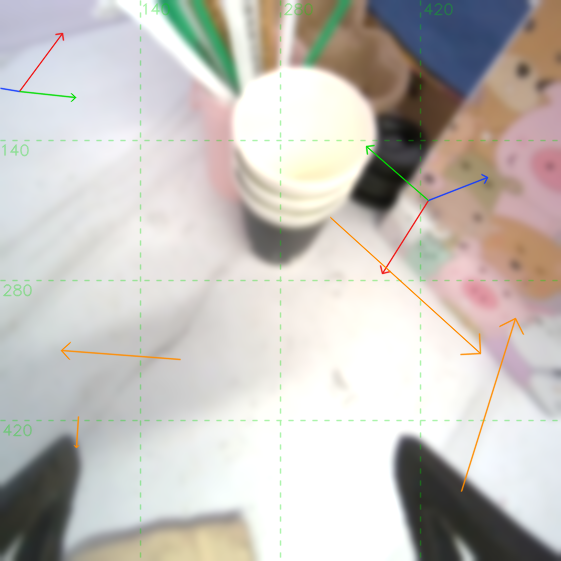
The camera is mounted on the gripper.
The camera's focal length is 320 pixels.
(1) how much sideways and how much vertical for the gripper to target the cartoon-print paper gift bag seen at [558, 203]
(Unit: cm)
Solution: Right by 18.3 cm, up by 4.1 cm
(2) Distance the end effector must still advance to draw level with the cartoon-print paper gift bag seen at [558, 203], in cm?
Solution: 11.8 cm
